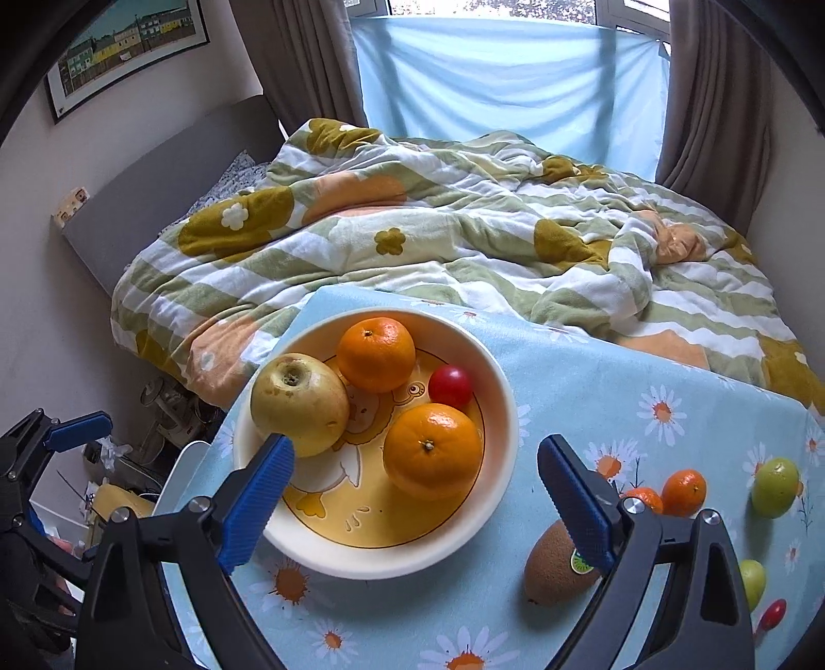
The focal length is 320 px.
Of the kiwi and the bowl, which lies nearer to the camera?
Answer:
the kiwi
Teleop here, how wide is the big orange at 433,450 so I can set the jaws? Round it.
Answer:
0.06 m
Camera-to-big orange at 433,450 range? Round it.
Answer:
0.16 m
